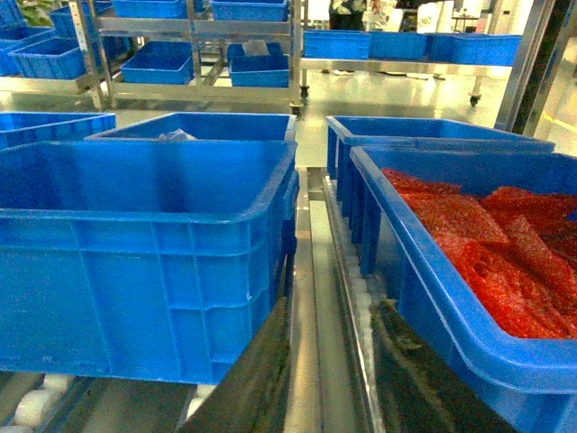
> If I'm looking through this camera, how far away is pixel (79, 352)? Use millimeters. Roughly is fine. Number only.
324
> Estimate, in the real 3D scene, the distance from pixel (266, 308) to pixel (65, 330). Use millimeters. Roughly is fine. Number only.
176
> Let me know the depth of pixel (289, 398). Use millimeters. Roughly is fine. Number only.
362
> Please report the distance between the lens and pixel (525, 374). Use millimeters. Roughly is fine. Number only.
149
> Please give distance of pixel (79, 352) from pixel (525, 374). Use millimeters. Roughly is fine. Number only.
341
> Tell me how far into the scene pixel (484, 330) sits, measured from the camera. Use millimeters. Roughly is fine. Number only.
170
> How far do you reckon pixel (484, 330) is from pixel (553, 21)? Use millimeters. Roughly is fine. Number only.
891
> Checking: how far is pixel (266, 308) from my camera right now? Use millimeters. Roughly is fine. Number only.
323
